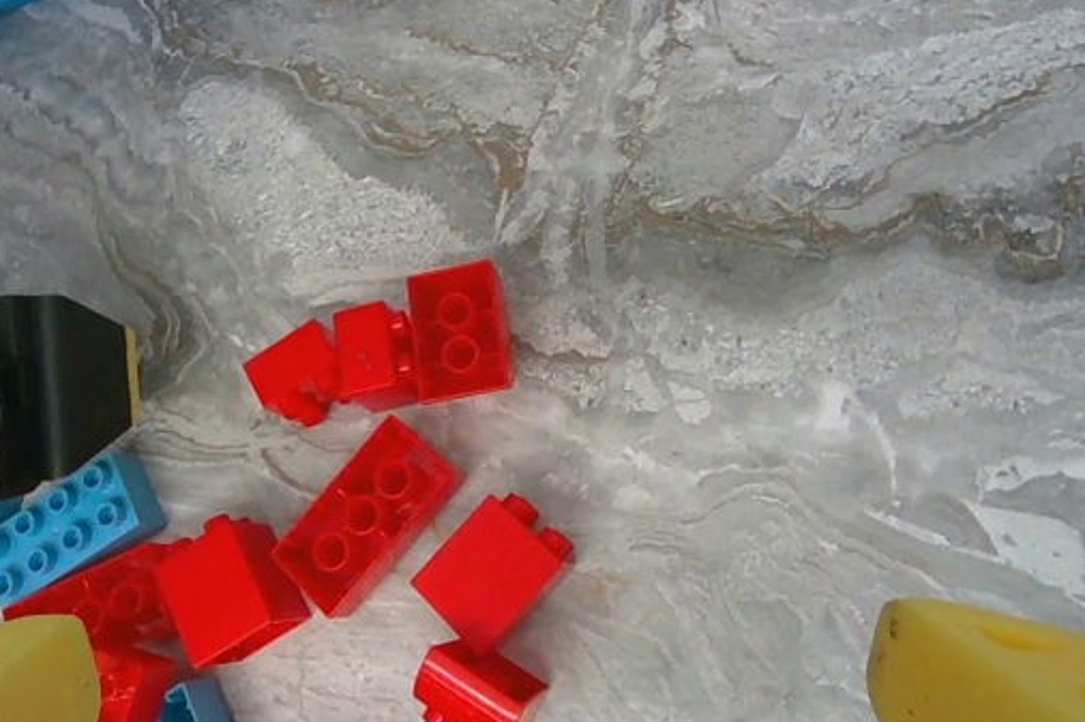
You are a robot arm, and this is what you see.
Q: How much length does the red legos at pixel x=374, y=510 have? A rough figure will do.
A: 0.06 metres
